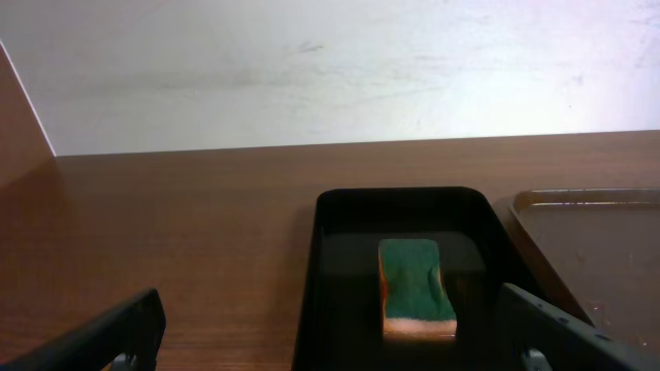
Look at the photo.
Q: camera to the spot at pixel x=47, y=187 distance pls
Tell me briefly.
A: The range from the camera to the spot at pixel x=47, y=187 is 54.4 cm.
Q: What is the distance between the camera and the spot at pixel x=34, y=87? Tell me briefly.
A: Relative to the camera, the spot at pixel x=34, y=87 sits at a depth of 61.8 cm.
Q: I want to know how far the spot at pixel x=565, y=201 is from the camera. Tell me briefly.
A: The camera is separated from the spot at pixel x=565, y=201 by 42.2 cm.
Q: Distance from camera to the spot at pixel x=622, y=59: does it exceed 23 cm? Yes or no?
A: Yes.
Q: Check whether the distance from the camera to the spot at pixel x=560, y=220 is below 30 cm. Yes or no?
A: No.
